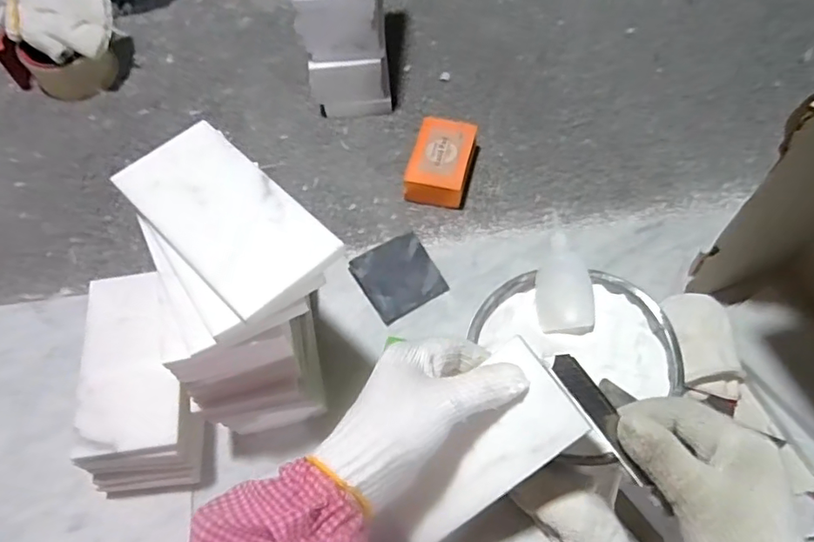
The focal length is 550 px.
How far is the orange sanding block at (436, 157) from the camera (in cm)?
57.7
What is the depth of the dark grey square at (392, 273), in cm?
50.8
